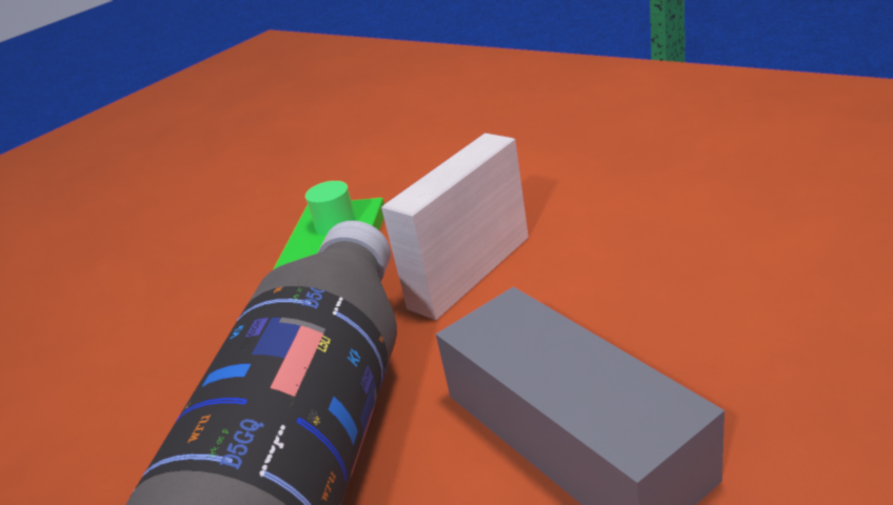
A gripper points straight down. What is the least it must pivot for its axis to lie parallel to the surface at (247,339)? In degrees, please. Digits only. 79
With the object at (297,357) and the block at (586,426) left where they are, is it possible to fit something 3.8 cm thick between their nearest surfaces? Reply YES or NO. NO
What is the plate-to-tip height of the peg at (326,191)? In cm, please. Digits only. 2.0
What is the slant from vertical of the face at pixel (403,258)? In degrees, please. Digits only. 0
